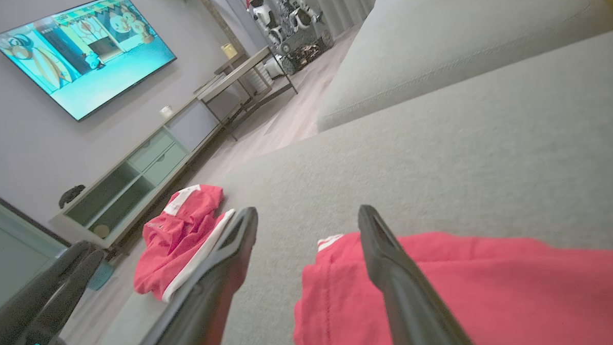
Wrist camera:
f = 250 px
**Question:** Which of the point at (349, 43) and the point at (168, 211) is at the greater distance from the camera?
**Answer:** The point at (349, 43).

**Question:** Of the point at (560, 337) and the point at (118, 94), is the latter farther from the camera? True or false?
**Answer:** True.

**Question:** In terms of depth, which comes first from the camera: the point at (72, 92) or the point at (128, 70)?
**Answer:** The point at (72, 92).

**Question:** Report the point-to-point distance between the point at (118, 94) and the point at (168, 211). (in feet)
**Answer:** Approximately 8ft.

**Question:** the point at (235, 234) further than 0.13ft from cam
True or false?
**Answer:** True.

